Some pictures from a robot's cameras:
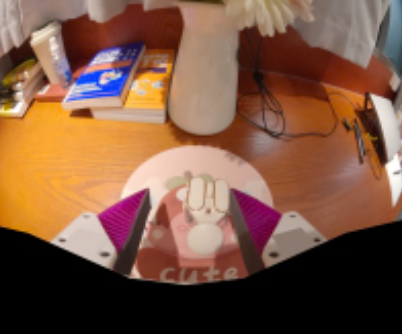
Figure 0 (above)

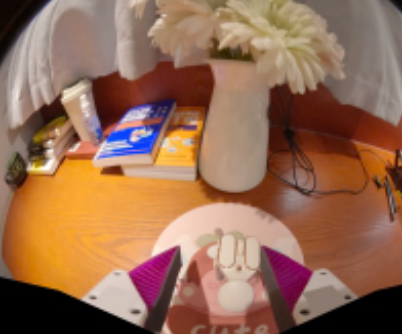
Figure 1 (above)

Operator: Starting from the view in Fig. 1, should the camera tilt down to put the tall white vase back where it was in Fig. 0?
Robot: yes
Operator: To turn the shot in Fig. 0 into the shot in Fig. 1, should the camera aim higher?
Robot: yes
